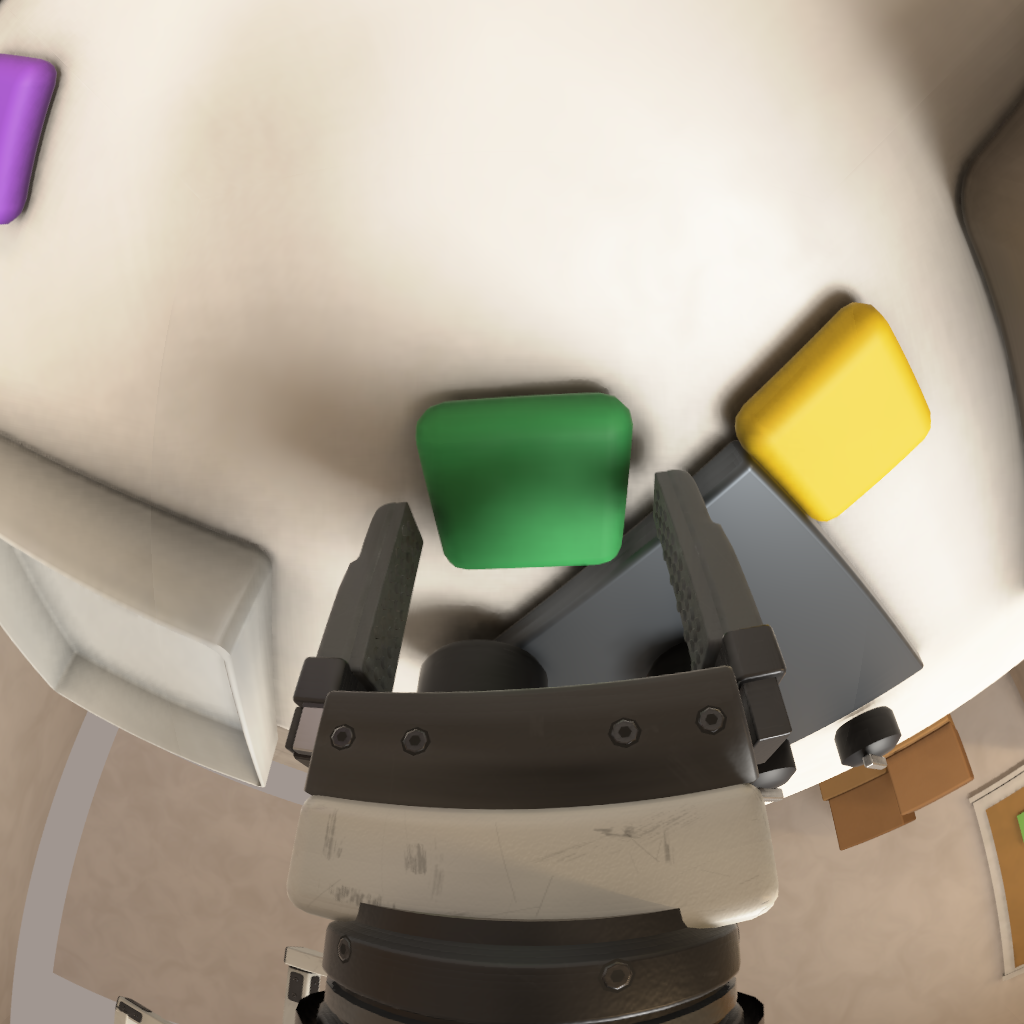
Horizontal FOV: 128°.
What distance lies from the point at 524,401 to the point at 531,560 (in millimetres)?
52

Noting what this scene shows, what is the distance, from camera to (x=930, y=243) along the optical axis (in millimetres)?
80

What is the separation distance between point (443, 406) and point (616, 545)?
0.223 ft

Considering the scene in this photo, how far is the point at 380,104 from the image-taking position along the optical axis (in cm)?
7.4

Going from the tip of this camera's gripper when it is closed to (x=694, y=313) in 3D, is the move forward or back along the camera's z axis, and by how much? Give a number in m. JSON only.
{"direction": "back", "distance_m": 0.023}

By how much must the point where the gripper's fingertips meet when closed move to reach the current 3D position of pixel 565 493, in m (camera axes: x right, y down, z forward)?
(0.009, -0.004, -0.004)

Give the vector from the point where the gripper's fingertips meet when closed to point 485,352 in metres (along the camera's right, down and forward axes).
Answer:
(-0.013, -0.042, -0.012)

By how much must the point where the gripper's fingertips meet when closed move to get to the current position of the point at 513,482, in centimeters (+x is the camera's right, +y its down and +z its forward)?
(-0.5, -0.7, -0.6)

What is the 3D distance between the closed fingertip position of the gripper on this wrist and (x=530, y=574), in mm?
51

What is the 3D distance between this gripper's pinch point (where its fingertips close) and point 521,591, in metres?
0.06

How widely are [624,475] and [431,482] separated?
0.05 m

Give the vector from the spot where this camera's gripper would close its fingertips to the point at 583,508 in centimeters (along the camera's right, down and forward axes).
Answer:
(1.4, 0.0, -0.1)

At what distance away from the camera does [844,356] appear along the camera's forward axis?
0.310 feet

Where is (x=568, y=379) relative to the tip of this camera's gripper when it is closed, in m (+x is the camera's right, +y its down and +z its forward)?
(0.010, -0.035, -0.008)

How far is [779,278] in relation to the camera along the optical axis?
9.8 cm

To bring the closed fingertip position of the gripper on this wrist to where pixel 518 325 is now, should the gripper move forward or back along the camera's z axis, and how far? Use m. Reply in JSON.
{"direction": "back", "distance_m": 0.018}

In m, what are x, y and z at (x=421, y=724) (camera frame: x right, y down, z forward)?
(-0.014, 0.033, 0.066)

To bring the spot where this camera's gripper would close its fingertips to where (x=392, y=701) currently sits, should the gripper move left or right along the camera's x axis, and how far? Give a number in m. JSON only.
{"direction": "left", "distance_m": 0.025}

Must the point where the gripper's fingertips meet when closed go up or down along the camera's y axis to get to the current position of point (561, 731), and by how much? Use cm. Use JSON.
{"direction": "down", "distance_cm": 3.3}

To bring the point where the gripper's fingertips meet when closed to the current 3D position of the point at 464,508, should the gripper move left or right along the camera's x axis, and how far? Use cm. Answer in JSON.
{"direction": "left", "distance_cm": 1.9}
